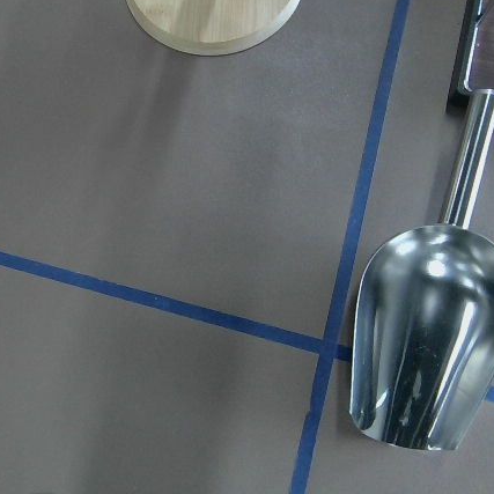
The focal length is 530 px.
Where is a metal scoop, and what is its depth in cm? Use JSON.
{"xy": [441, 296], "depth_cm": 34.6}
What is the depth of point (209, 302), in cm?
38.8
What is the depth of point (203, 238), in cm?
39.9
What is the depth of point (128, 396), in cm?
37.7
